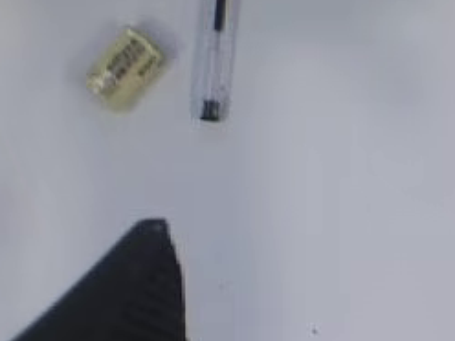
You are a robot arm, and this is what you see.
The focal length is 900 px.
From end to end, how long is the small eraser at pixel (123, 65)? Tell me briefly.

0.034 m end to end.

